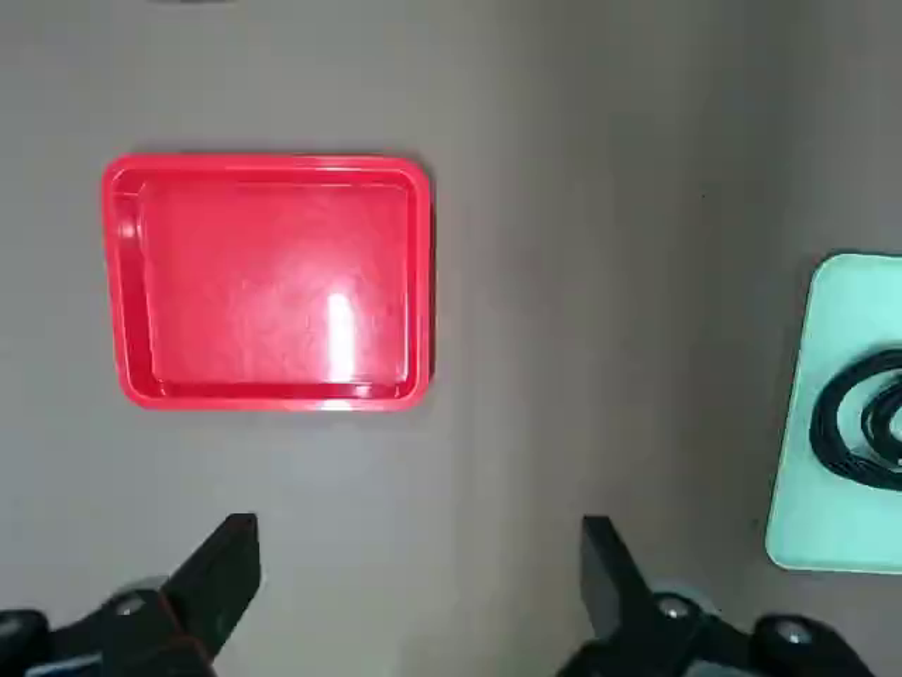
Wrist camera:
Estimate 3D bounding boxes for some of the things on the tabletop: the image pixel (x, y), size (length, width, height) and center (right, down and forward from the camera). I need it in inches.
1. red plastic tray: [285, 282]; [13.1, 10.3, 1.2]; [-7.5, -2.2, 23.0] in

